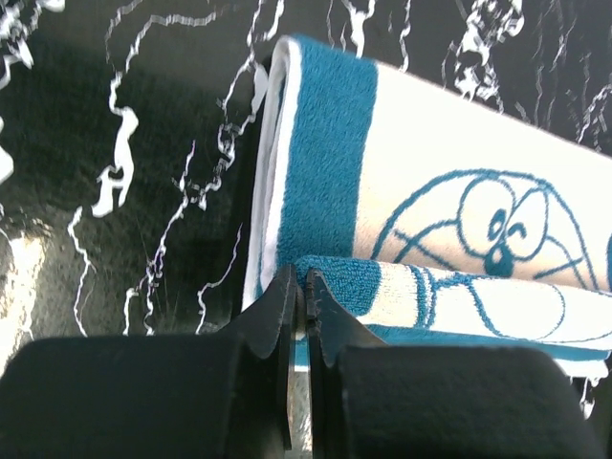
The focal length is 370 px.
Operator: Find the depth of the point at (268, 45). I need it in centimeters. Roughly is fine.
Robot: ~21cm
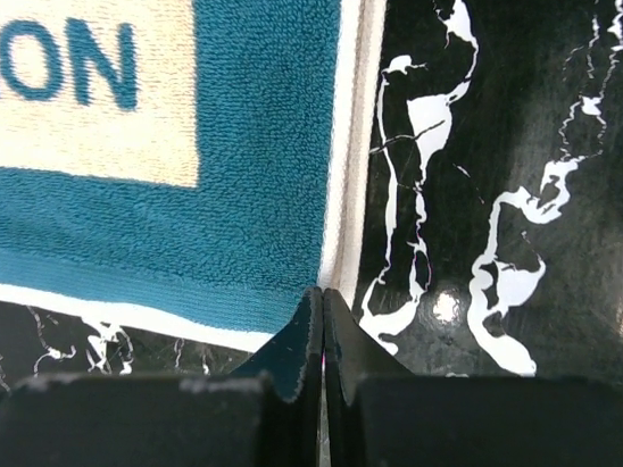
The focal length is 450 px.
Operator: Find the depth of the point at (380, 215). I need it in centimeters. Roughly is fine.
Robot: ~15cm
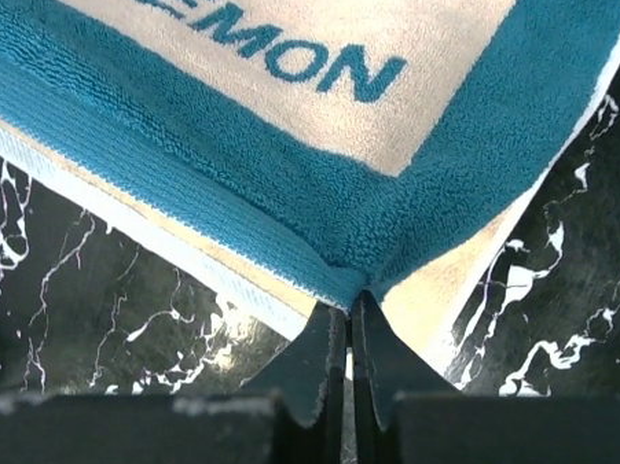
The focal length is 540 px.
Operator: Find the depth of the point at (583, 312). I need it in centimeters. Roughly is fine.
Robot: ~26cm
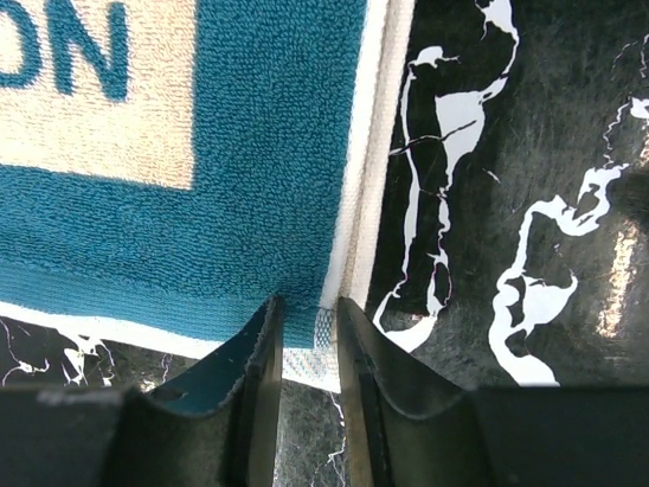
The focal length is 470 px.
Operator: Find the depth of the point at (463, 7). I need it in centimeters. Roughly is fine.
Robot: ~12cm
